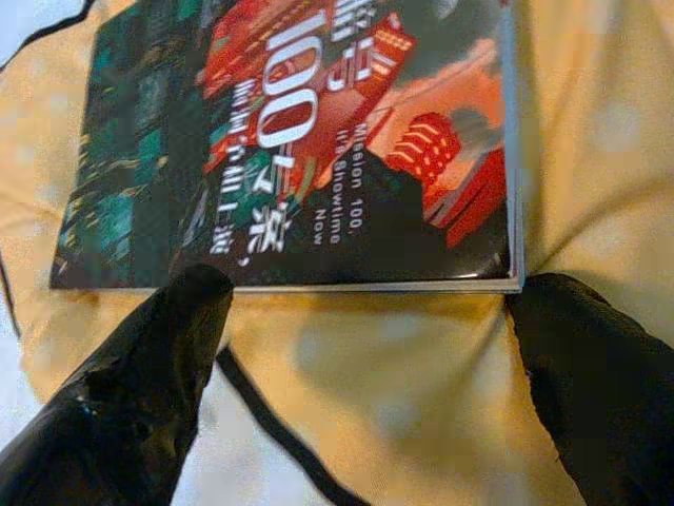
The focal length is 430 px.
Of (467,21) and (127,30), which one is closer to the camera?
(467,21)

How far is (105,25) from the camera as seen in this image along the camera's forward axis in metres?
0.20

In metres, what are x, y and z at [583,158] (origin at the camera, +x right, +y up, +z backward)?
(0.055, 0.020, -0.095)

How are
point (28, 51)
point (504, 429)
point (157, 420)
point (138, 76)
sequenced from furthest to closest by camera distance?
point (28, 51) → point (138, 76) → point (504, 429) → point (157, 420)

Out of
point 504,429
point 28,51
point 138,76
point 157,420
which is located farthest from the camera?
point 28,51

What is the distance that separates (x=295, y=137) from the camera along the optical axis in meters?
0.12

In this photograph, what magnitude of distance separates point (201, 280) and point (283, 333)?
0.04 meters

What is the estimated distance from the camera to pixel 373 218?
0.10 meters

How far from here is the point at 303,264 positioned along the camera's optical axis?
11.3 cm

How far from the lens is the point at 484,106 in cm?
9.3

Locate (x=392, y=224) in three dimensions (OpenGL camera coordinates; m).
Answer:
(0.013, 0.006, -0.100)

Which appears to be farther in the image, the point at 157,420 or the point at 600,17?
the point at 600,17

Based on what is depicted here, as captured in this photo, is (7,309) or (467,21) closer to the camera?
(467,21)

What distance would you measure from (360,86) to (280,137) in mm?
28

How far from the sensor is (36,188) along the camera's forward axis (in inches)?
8.08

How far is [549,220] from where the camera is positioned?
9.8 cm

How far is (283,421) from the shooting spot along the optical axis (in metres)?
0.12

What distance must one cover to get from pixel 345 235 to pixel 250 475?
0.256 ft

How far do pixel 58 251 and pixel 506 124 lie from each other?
189 mm

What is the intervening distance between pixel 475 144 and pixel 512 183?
12 millimetres

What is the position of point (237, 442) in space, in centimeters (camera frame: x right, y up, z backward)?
(-3.0, -5.9, -12.9)

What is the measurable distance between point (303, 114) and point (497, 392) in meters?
0.09

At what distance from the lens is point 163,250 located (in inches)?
5.86
